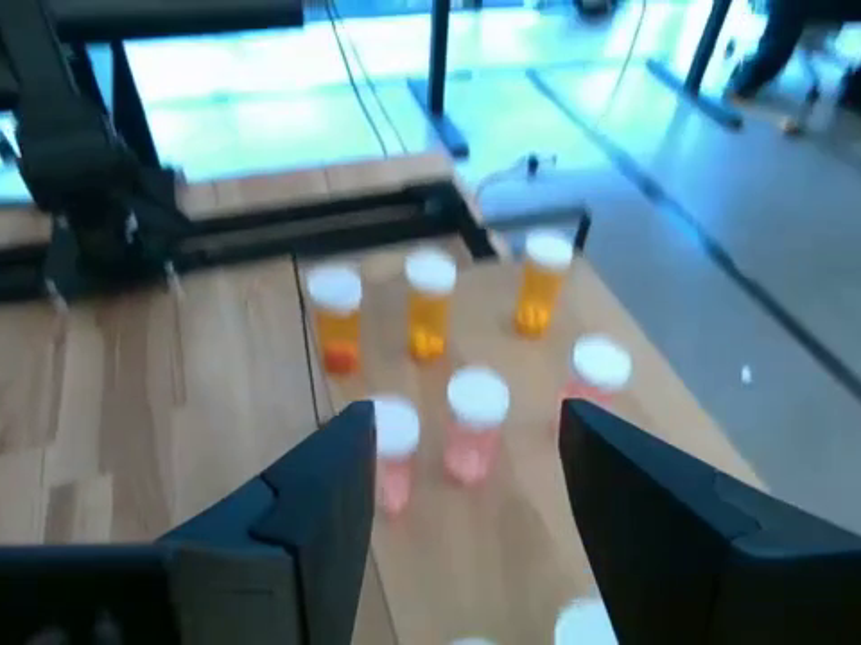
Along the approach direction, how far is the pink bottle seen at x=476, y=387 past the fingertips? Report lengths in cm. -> 12.7 centimetres.
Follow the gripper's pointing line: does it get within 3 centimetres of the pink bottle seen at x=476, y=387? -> No.
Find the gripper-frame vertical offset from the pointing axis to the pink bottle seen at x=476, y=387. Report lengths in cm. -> Down: 5.7 centimetres.
